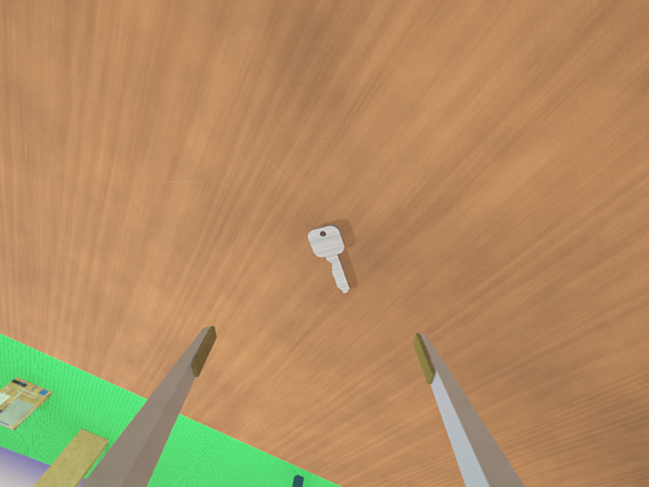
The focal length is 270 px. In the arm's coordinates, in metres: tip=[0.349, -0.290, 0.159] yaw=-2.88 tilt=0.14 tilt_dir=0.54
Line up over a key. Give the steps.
Key: pixel (330, 251)
Spot straight below the gripper: (334, 245)
Offset right in the image: about -0.002 m
Offset up in the image: about -0.005 m
Image right, in the arm's axes = (cos(yaw), sin(yaw)) = (cos(-2.88), sin(-2.88)) = (-0.966, -0.259)
Image up, in the arm's axes = (-sin(yaw), cos(yaw)) = (0.259, -0.966)
Move = offset right * image right + offset up * image up = -0.002 * (-0.966, -0.259) + (-0.005) * (0.259, -0.966) = (0.001, 0.005) m
Goal = tip + move = (0.349, -0.290) + (0.001, 0.005) = (0.350, -0.285) m
Length of the move = sqrt(0.001^2 + 0.005^2) = 0.005 m
Lined up before moving (within 0.02 m)? 0.005 < 0.02, so yes
